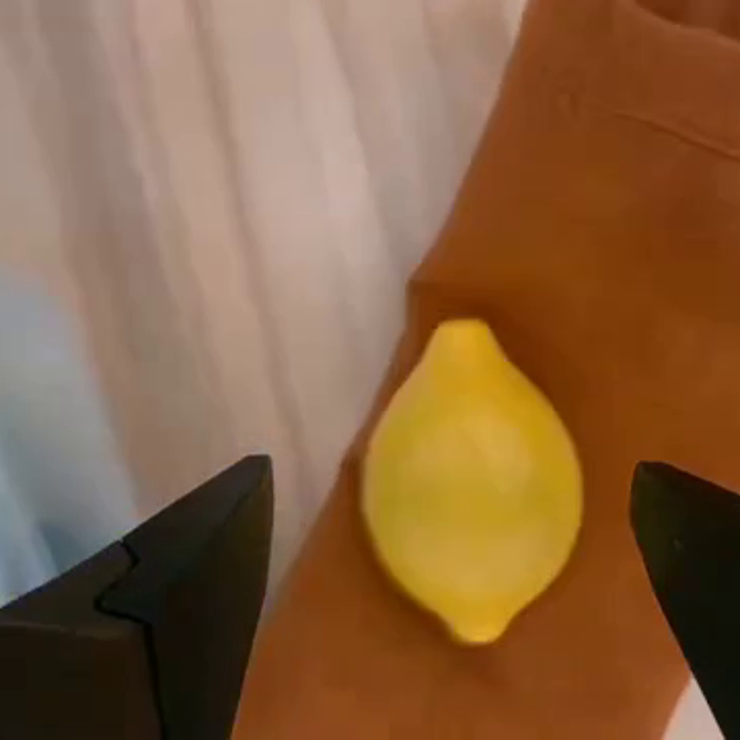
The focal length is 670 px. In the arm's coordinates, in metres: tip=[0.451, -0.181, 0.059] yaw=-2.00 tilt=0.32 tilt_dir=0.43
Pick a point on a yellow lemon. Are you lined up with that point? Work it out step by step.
Yellow lemon: at (471, 484)
Where the gripper would land: (460, 462)
Offset right in the image: about 0.002 m
Offset up in the image: about -0.005 m
Image right, in the arm's axes = (cos(yaw), sin(yaw)) = (cos(-2.00), sin(-2.00)) = (-0.416, -0.909)
Image up, in the arm's axes = (-sin(yaw), cos(yaw)) = (0.909, -0.416)
Move = offset right * image right + offset up * image up = 0.002 * (-0.416, -0.909) + (-0.005) * (0.909, -0.416) = (-0.005, 0.000) m
New position = tip + move = (0.451, -0.181) + (-0.005, 0.000) = (0.446, -0.181) m
Length of the move = sqrt((-0.005)^2 + 0.000^2) = 0.005 m
Lined up (within 0.02 m)? 0.005 < 0.02, so yes
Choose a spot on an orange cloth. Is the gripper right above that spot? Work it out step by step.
Orange cloth: at (677, 227)
Where the gripper would land: (460, 462)
Offset right in the image: about 0.035 m
Offset up in the image: about 0.043 m
Image right, in the arm's axes = (cos(yaw), sin(yaw)) = (cos(-2.00), sin(-2.00)) = (-0.416, -0.909)
Image up, in the arm's axes = (-sin(yaw), cos(yaw)) = (0.909, -0.416)
Move = offset right * image right + offset up * image up = 0.035 * (-0.416, -0.909) + 0.043 * (0.909, -0.416) = (0.025, -0.050) m
New position = tip + move = (0.451, -0.181) + (0.025, -0.050) = (0.476, -0.231) m
Length of the move = sqrt(0.025^2 + (-0.050)^2) = 0.056 m
Lined up (within 0.02 m)? 0.056 >= 0.02, so no
